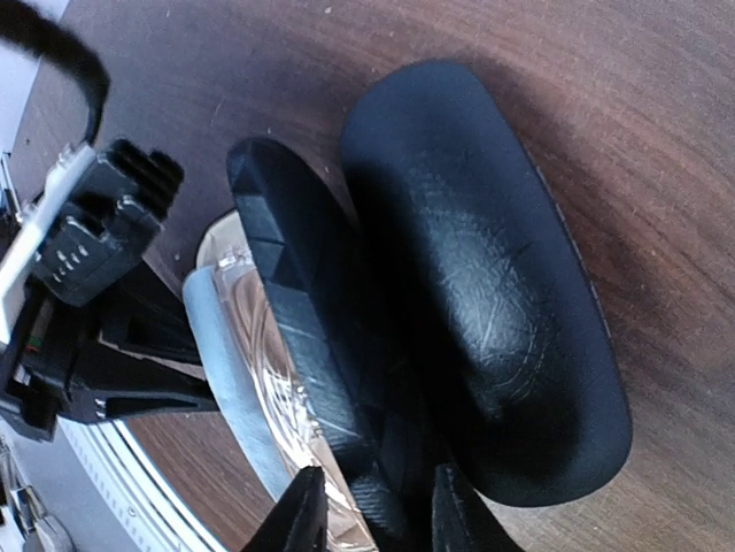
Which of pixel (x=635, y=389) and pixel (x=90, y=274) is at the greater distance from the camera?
Pixel (x=635, y=389)

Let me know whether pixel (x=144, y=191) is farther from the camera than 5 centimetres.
Yes

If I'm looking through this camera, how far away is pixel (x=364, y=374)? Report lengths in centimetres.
About 8.9 centimetres

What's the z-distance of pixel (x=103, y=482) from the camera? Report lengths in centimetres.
About 27.3 centimetres

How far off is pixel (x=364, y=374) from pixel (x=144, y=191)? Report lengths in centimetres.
About 6.8 centimetres

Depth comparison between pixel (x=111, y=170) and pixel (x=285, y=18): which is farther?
Pixel (x=285, y=18)

